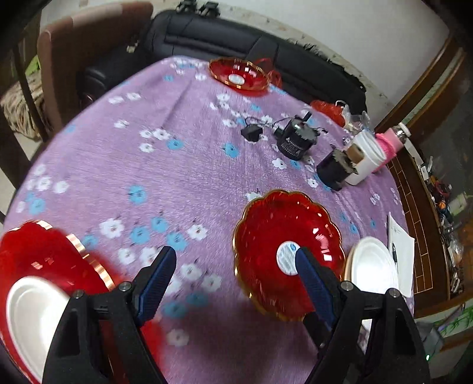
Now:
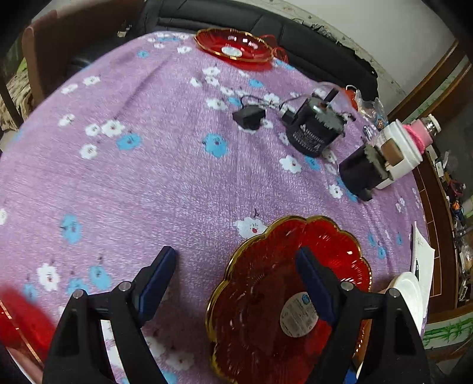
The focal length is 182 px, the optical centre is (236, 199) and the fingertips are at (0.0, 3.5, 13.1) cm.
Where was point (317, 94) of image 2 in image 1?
[298, 116]
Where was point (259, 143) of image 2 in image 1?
[258, 150]
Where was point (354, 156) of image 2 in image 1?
[327, 158]
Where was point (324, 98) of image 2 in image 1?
[303, 119]
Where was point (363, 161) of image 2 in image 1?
[332, 161]
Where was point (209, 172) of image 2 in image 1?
[228, 166]
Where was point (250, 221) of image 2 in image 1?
[254, 194]
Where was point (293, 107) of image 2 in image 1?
[282, 125]
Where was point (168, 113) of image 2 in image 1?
[198, 128]
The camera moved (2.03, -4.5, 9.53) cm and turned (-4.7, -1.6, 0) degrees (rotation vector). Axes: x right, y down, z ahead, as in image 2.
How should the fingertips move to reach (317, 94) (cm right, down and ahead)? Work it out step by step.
In image 1: (298, 116)
Lens distortion: too large to triangulate
Depth by eye ≈ 18.8 cm
Right of the camera ≈ 10.3 cm
Down from the camera ≈ -13.4 cm
Offset = (right, down, depth) − fingertips = (10.3, -13.4, 18.8) − (0.0, 3.5, 13.1) = (10.3, -16.9, 5.7) cm
Between the fingers? no
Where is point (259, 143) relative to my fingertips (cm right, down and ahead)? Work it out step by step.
In image 1: (258, 150)
Lens distortion: small
With the camera's turn undone = (258, 150) rotated by (4.7, 1.6, 0) degrees = (264, 133)
Parallax in y = 133 − 143 = -10 px
Pixels from centre = 133 − 199 = -66 px
Depth = (focal length × move down − pixels from centre × move ahead) ÷ parallax = (182 × (-4.5) − (-66) × 9.53) ÷ (-10) = (-819 − (-628.98)) ÷ (-10) = -190.02 ÷ (-10) = 19.0 cm
Right of the camera ≈ 2.5 cm
Down from the camera ≈ -6.0 cm
Offset = (right, down, depth) − fingertips = (2.5, -6.0, 19.0) − (0.0, 3.5, 13.1) = (2.5, -9.5, 5.9) cm
Between the fingers? no
